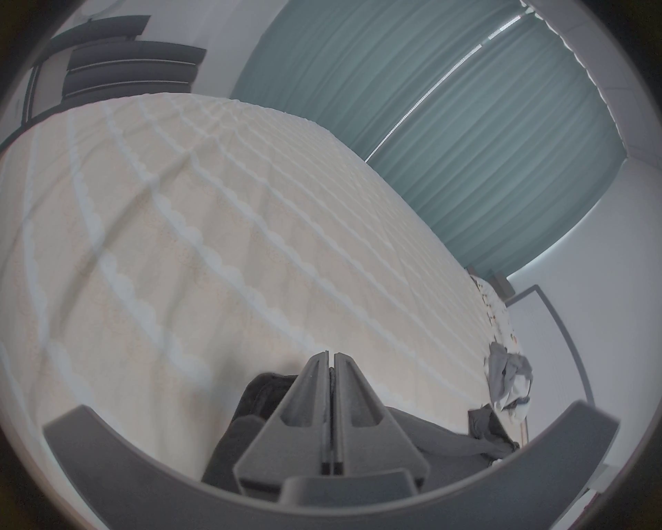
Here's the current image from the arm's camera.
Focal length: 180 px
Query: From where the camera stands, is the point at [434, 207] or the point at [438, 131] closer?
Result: The point at [438, 131]
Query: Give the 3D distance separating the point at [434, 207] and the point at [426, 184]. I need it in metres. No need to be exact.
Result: About 0.2 m
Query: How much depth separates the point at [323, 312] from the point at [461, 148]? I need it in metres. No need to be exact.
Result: About 0.8 m
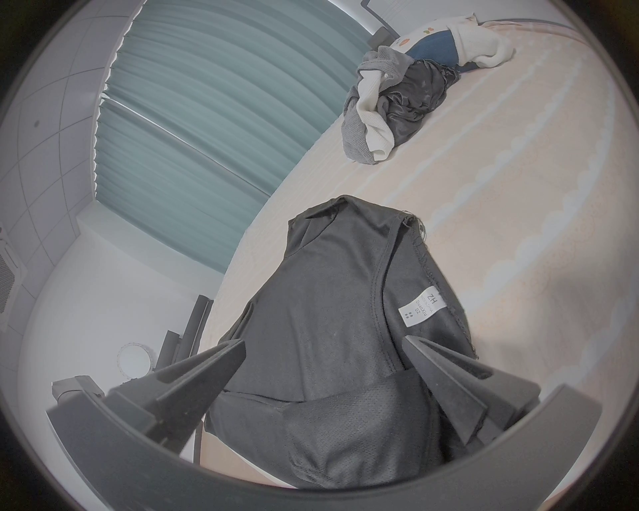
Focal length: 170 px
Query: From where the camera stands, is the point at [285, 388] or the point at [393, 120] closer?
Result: The point at [285, 388]
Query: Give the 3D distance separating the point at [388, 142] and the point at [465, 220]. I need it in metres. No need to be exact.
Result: About 0.2 m
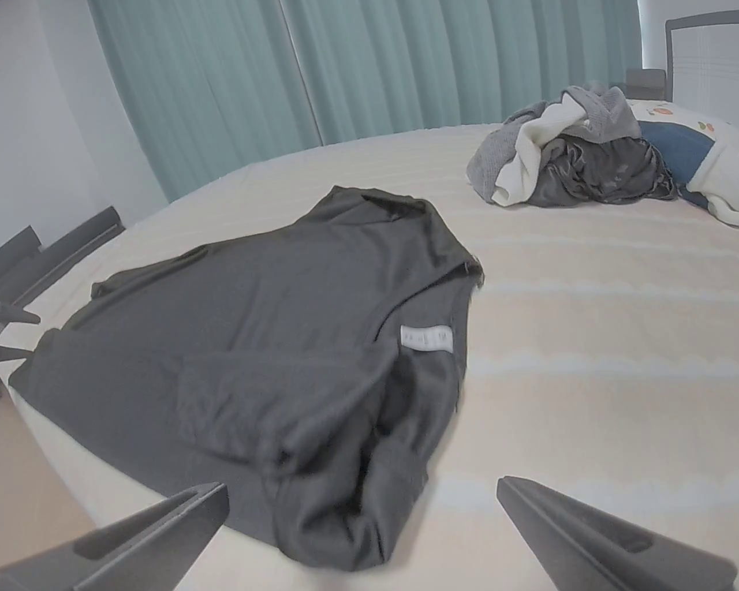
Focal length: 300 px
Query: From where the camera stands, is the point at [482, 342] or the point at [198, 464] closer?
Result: The point at [198, 464]
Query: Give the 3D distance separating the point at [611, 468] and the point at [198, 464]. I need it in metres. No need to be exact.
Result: About 0.2 m
